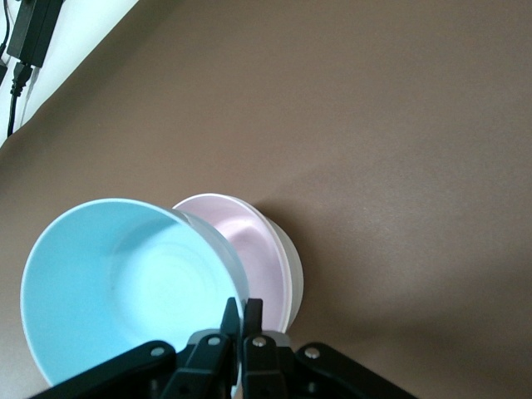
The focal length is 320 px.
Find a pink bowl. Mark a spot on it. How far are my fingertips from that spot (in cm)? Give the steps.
Where the fingertips would meet: at (246, 317), depth ≈ 16.4 cm
Pink bowl: at (249, 229), depth ≈ 24.6 cm
Ahead = object depth - fingertip depth = 24.6 - 16.4 = 8.2 cm
Right of the fingertips ≈ -0.3 cm
Down from the fingertips ≈ -3.8 cm
Total distance = √(ahead² + right² + down²) = √(8.2² + (-0.3)² + (-3.8)²) = 9.0 cm
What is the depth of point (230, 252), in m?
0.166
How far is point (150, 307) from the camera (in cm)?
19.2
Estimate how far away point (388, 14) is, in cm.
22.9
